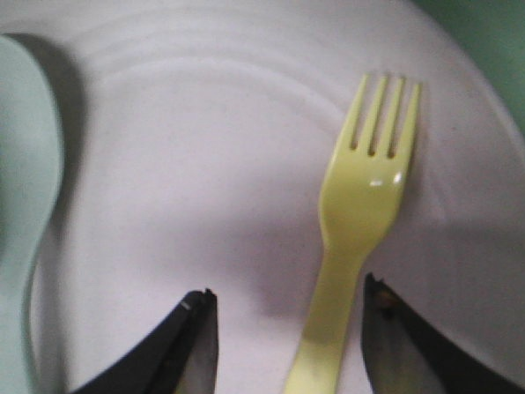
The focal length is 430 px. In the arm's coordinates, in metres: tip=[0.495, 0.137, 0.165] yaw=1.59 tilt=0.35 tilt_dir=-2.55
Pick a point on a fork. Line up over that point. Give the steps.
Fork: pixel (357, 239)
Spot straight below the gripper: (309, 286)
Gap right in the picture ~ 0.016 m
Gap up in the picture ~ 0.017 m
Picture right, in the arm's axes = (cos(yaw), sin(yaw)) = (cos(1.59), sin(1.59)) = (-0.019, 1.000)
Picture up, in the arm's axes = (-sin(yaw), cos(yaw)) = (-1.000, -0.019)
Move = gap right * picture right + gap up * picture up = 0.016 * (-0.019, 1.000) + 0.017 * (-1.000, -0.019) = (-0.017, 0.016) m
Target = tip + move = (0.495, 0.137) + (-0.017, 0.016) = (0.478, 0.153) m
Length of the move = sqrt((-0.017)**2 + 0.016**2) = 0.023 m
Lined up to begin with (within 0.02 m)? 0.023 >= 0.02, so no
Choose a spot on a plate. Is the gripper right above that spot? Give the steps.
Plate: pixel (203, 195)
Spot straight below the gripper: (309, 286)
Gap right in the picture ~ -0.038 m
Gap up in the picture ~ 0.032 m
Picture right, in the arm's axes = (cos(yaw), sin(yaw)) = (cos(1.59), sin(1.59)) = (-0.019, 1.000)
Picture up, in the arm's axes = (-sin(yaw), cos(yaw)) = (-1.000, -0.019)
Move = gap right * picture right + gap up * picture up = -0.038 * (-0.019, 1.000) + 0.032 * (-1.000, -0.019) = (-0.031, -0.039) m
Target = tip + move = (0.495, 0.137) + (-0.031, -0.039) = (0.464, 0.098) m
Length of the move = sqrt((-0.031)**2 + (-0.039)**2) = 0.050 m
Lined up (within 0.02 m)? 0.050 >= 0.02, so no
